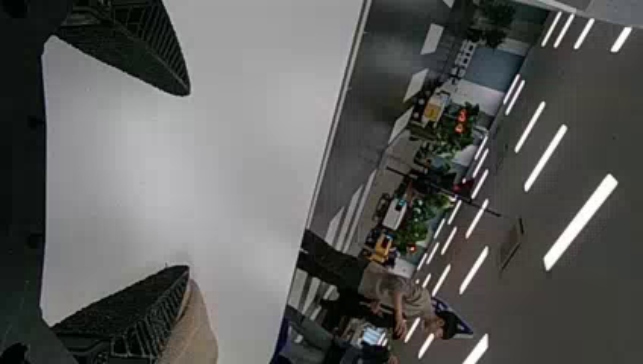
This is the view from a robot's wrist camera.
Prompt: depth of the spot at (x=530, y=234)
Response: 187.1 in

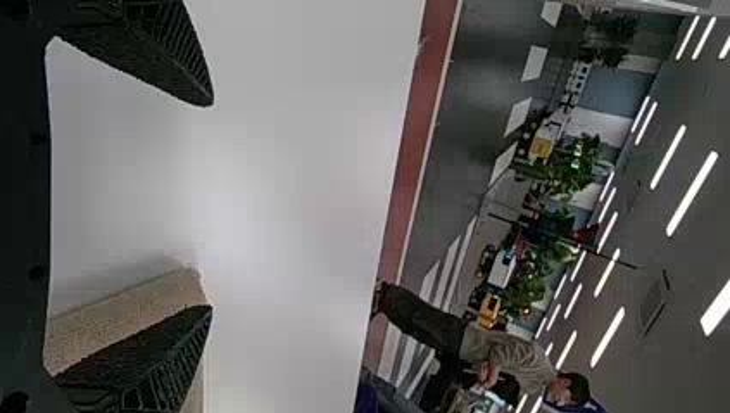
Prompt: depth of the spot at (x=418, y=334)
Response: 110.7 in

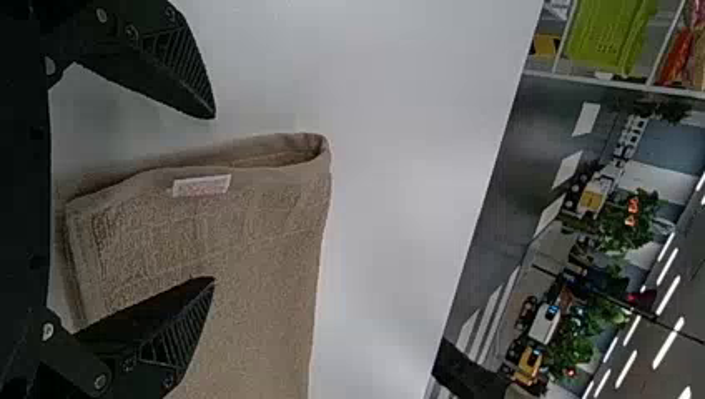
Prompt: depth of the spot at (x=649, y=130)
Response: 337.5 in

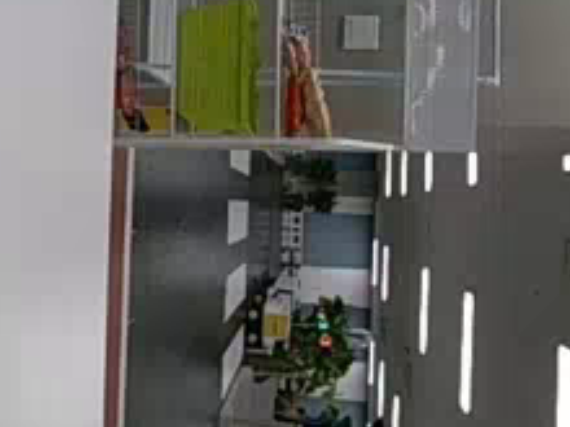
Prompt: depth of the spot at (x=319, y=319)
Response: 368.1 in

